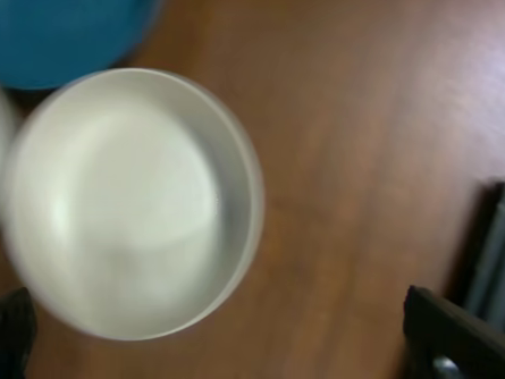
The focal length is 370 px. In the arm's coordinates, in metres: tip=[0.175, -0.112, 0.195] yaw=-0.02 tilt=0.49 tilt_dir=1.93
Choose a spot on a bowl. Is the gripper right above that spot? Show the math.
Bowl: pixel (132, 199)
Where the gripper would land: (262, 223)
Offset right in the picture ≈ -0.111 m
Offset up in the picture ≈ 0.018 m
Picture right, in the arm's axes = (cos(yaw), sin(yaw)) = (cos(-0.02), sin(-0.02)) = (1.000, -0.020)
Picture up, in the arm's axes = (-sin(yaw), cos(yaw)) = (0.020, 1.000)
Move = offset right * picture right + offset up * picture up = -0.111 * (1.000, -0.020) + 0.018 * (0.020, 1.000) = (-0.111, 0.020) m
New position = tip + move = (0.175, -0.112) + (-0.111, 0.020) = (0.064, -0.092) m
Length of the move = sqrt((-0.111)^2 + 0.020^2) = 0.113 m
Lined up (within 0.02 m)? 0.113 >= 0.02, so no
